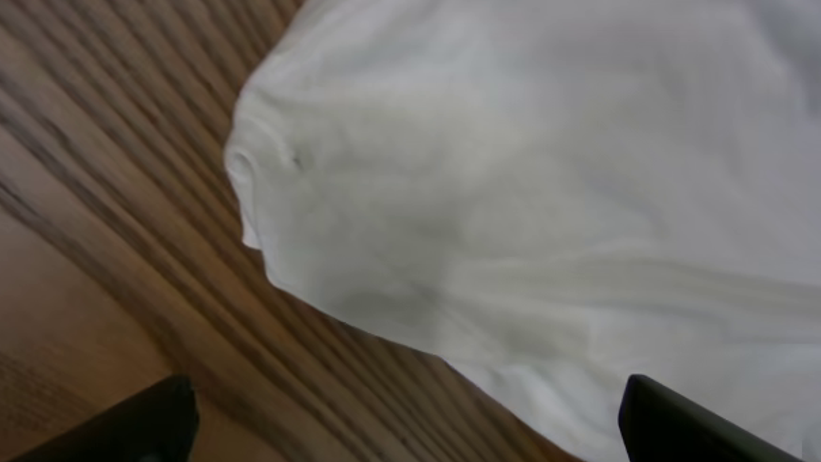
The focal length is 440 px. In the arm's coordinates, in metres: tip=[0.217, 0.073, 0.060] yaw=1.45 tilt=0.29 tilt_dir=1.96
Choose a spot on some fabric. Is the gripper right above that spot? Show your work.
Fabric: at (536, 170)
Going straight down, the gripper lands at: (359, 271)
Gap right in the picture ~ 0.069 m
Gap up in the picture ~ 0.035 m
Picture right, in the arm's axes = (cos(yaw), sin(yaw)) = (cos(1.45), sin(1.45)) = (0.121, 0.993)
Picture up, in the arm's axes = (-sin(yaw), cos(yaw)) = (-0.993, 0.121)
Move = gap right * picture right + gap up * picture up = 0.069 * (0.121, 0.993) + 0.035 * (-0.993, 0.121) = (-0.026, 0.073) m
Goal = tip + move = (0.217, 0.073) + (-0.026, 0.073) = (0.191, 0.146) m
Distance to move = sqrt((-0.026)**2 + 0.073**2) = 0.077 m
Lined up (within 0.02 m)? 0.077 >= 0.02, so no
